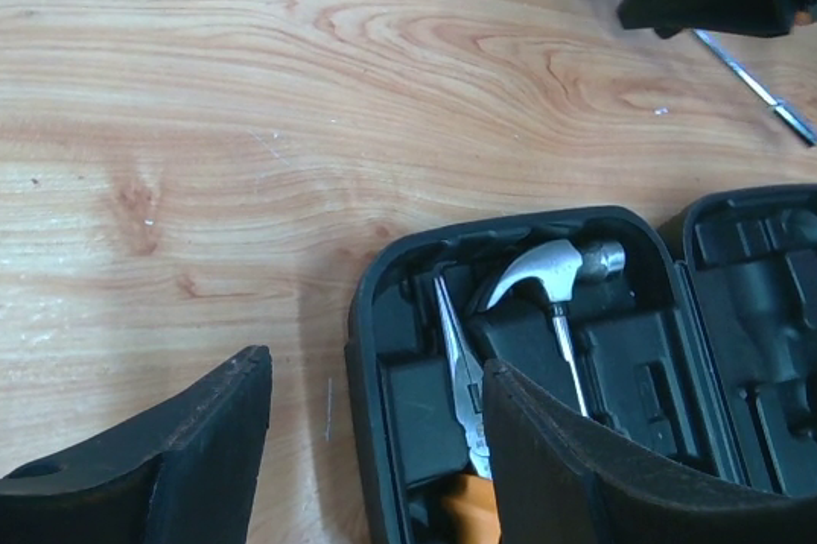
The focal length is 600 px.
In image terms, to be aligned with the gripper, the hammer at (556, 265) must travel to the left.
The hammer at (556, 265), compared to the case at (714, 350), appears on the left side in the image.
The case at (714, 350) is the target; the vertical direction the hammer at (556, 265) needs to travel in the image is down.
